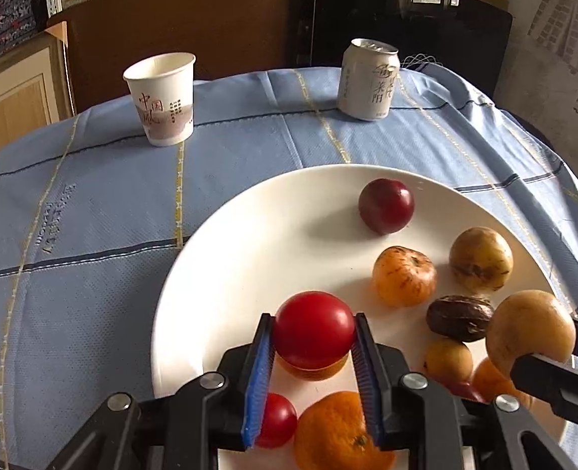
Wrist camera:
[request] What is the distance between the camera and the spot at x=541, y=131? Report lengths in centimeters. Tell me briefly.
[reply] 104.6 cm or so.
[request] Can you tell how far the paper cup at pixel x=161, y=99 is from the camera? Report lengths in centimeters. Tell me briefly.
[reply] It's roughly 25.4 cm from the lens.
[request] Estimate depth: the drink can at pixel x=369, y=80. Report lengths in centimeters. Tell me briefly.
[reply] Roughly 29.9 cm from the viewpoint.
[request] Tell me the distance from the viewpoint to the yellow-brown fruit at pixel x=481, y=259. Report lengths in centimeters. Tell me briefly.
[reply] The depth is 16.6 cm.
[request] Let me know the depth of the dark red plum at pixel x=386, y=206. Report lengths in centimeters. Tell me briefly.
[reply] Estimated at 20.0 cm.
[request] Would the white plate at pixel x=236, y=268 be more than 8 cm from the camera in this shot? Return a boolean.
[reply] True
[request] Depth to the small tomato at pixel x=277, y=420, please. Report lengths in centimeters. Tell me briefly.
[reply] Maybe 11.9 cm.
